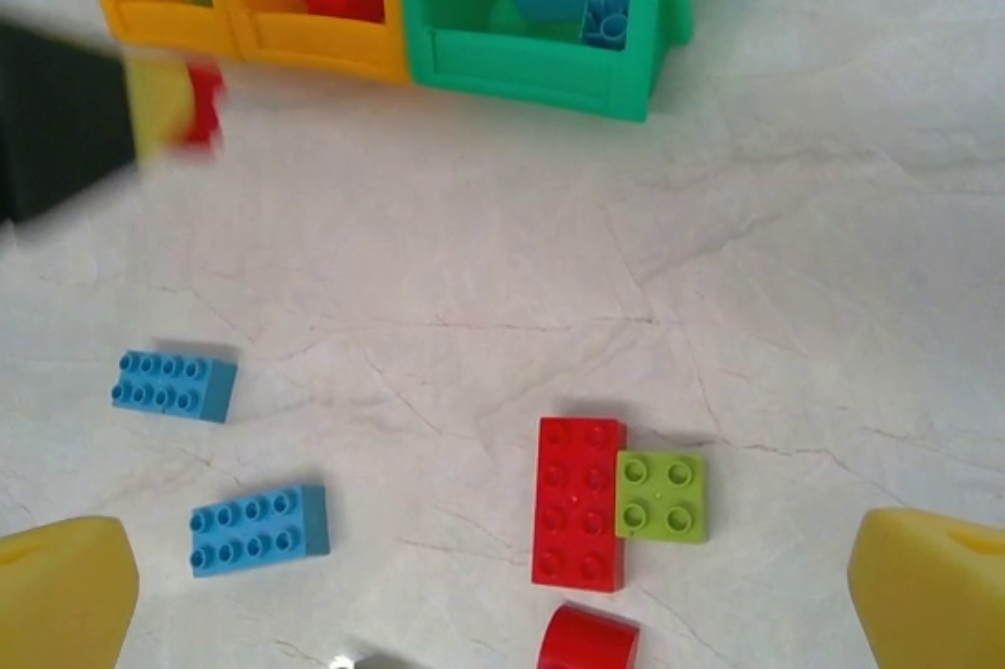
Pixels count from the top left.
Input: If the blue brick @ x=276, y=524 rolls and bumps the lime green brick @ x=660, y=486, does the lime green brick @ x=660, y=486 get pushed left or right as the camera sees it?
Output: right
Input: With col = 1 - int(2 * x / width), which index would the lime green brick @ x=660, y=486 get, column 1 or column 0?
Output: column 0
